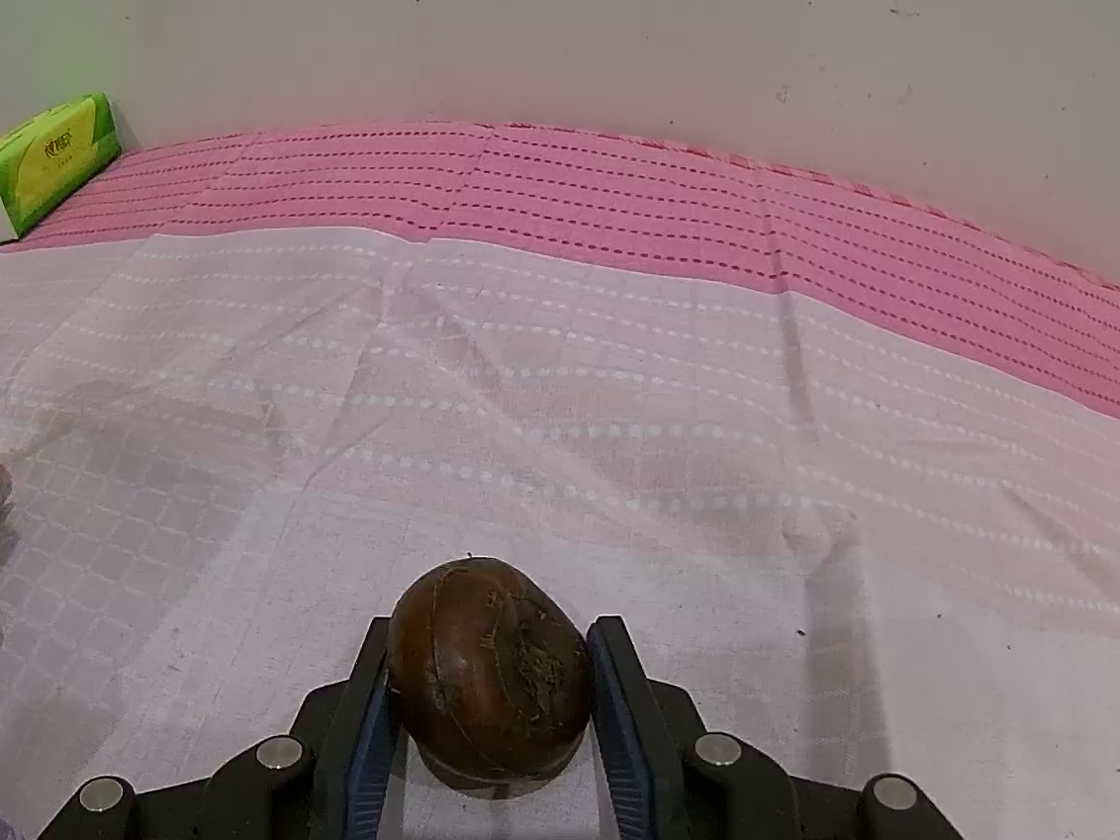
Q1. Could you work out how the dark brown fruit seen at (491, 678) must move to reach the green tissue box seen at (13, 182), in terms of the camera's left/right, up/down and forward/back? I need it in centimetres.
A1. 31.9 cm left, then 23.0 cm up, then 17.7 cm forward

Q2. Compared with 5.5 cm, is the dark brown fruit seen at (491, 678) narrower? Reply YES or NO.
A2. YES

